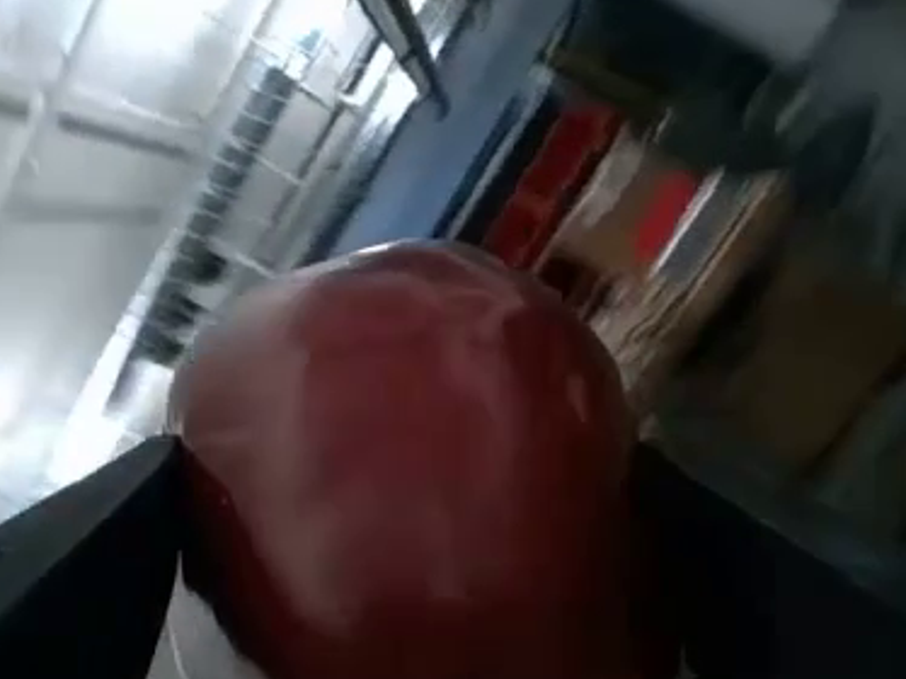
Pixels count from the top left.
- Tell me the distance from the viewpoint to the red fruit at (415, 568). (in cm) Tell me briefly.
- About 8.4 centimeters.
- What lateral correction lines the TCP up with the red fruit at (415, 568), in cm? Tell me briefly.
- Approximately 0.4 centimeters to the left.
